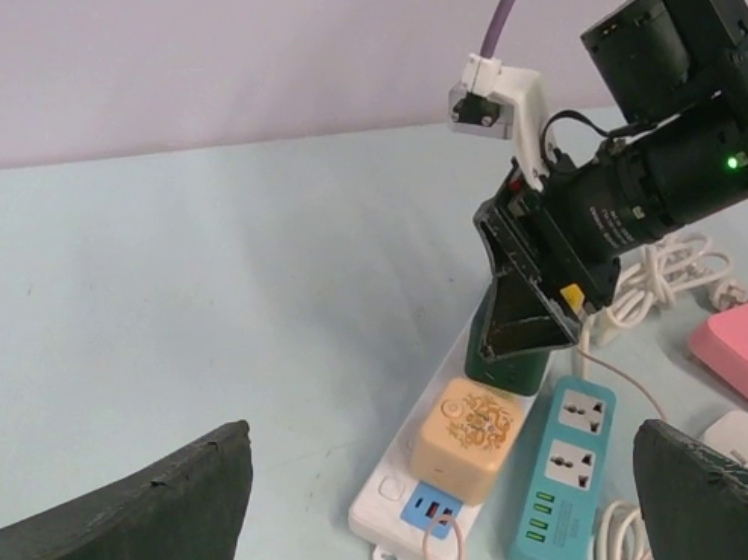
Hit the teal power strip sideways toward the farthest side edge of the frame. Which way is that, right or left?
left
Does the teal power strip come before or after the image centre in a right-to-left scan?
before
